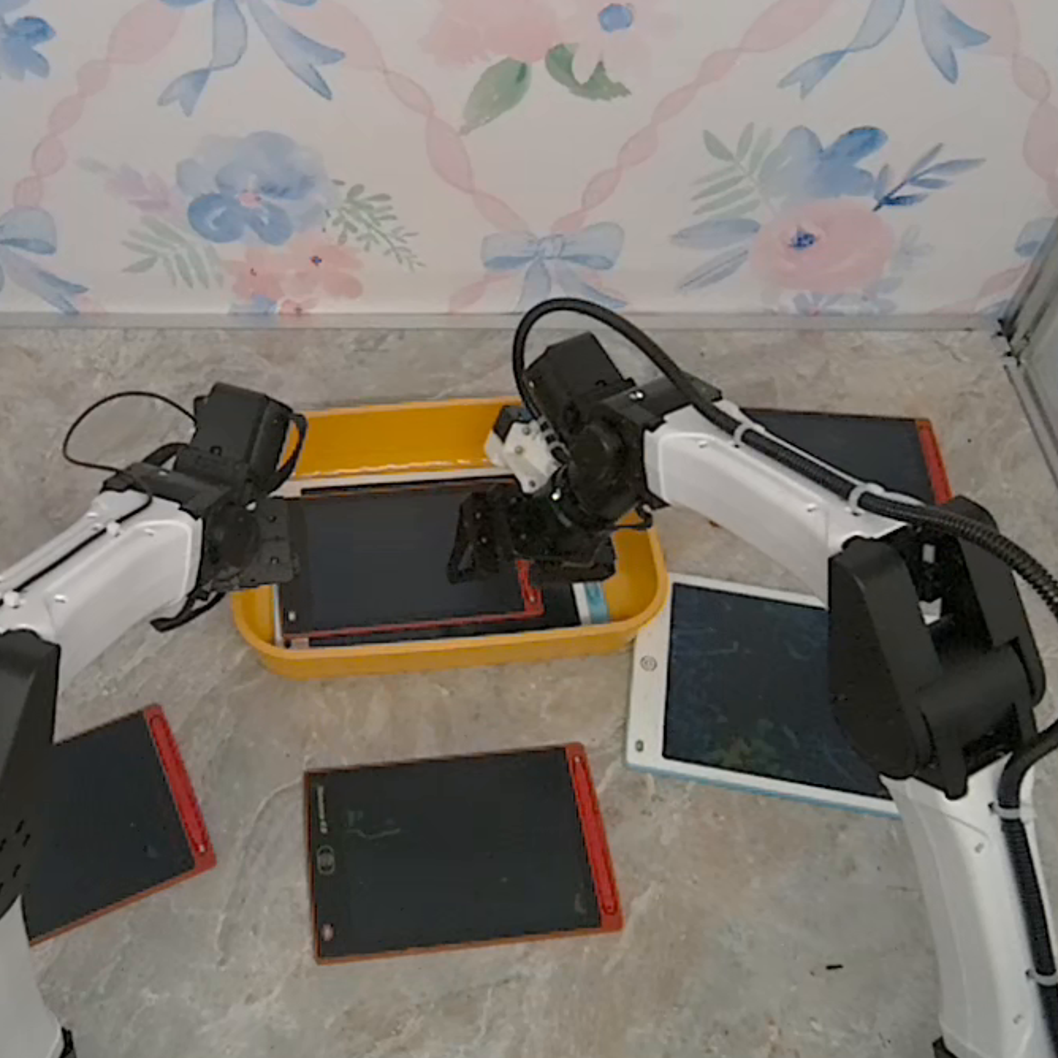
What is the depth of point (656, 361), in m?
0.768
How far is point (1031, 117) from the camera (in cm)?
108.0
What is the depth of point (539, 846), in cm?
90.2
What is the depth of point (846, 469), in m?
0.669
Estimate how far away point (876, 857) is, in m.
0.886
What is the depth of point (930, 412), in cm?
116.1
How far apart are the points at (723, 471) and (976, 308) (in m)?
0.722
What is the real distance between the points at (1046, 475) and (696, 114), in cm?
47.8
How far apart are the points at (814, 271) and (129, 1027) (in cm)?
93.8
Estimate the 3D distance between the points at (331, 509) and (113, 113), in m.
0.411
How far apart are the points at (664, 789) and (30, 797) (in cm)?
56.0
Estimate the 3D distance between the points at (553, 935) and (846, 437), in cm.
56.1
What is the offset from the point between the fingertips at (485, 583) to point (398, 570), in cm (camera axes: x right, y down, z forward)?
-7.3, -0.7, 3.4
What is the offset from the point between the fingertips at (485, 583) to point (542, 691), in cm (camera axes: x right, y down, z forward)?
4.4, 8.4, -3.1
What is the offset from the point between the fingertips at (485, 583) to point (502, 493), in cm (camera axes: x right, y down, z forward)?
0.7, -7.9, -7.7
